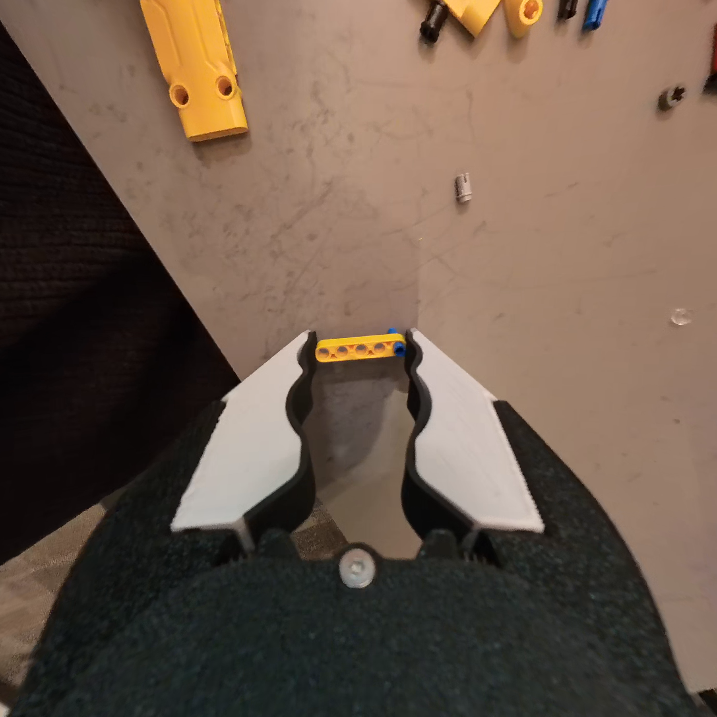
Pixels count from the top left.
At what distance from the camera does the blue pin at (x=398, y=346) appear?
5 inches.
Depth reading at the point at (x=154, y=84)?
5 inches.
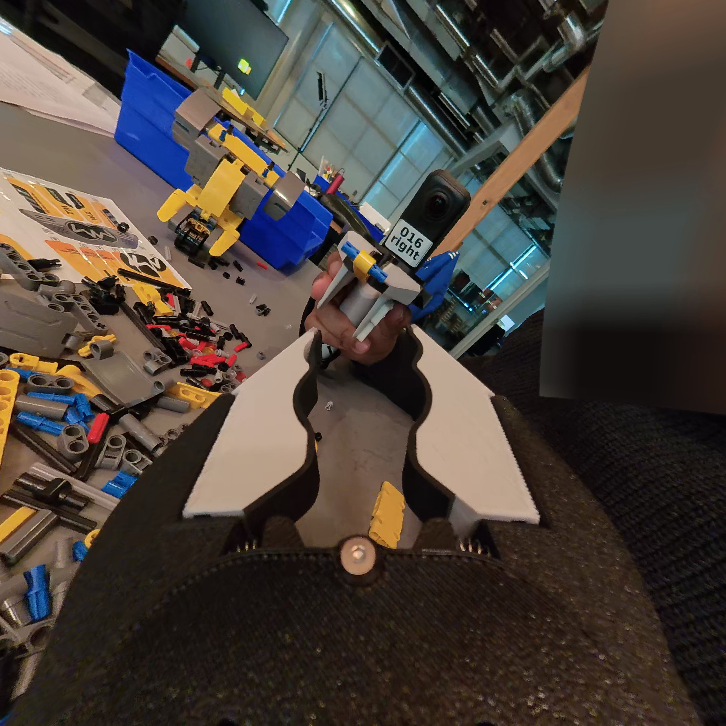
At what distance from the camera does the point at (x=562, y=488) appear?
3 inches.
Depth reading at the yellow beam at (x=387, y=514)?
9 inches.
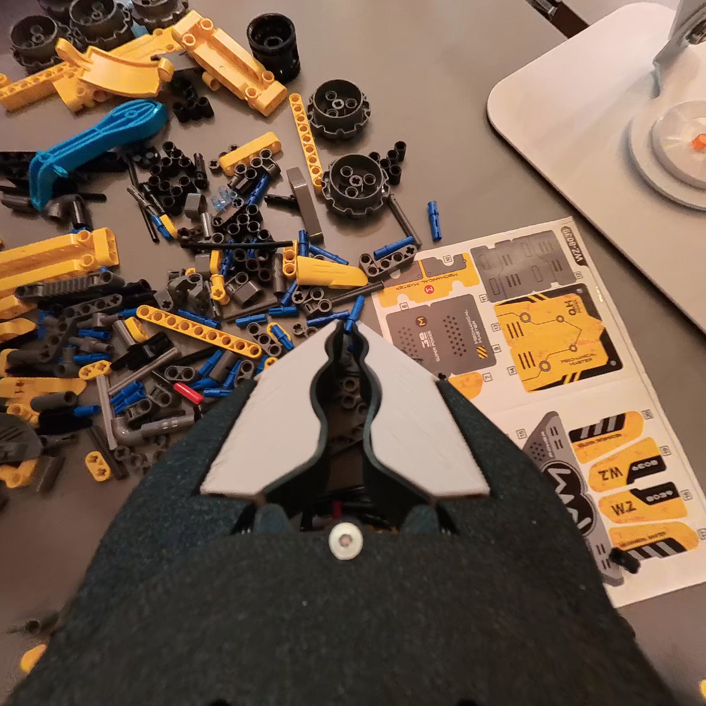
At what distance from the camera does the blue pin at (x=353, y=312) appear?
6 inches.
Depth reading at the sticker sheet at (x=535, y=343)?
6 inches.
